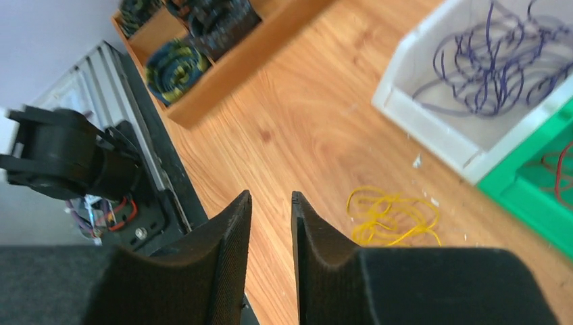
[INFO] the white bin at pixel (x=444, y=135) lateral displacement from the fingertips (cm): 14.4 right
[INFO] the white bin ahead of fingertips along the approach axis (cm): 9.6
